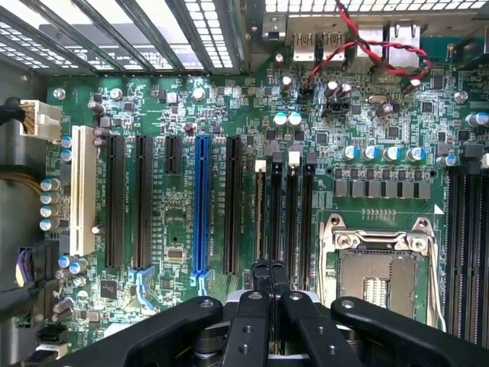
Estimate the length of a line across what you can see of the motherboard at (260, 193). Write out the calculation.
True size ≈ 26.9 cm
Endpoints: (44, 206), (448, 182)
Apparent size = √((448 − 44)² + (206 − 182)²) = 405 px
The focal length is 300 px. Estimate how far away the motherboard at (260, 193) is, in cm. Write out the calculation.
Distance = focal length × true size / apparent size = 300 × 26.9 / 405 = 19.9 cm
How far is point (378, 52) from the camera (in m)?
0.17
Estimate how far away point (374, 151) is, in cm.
18.7
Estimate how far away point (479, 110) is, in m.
0.19
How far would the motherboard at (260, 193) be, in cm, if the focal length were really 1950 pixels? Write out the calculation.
Distance = focal length × true size / apparent size = 1950 × 26.9 / 405 = 129.5 cm
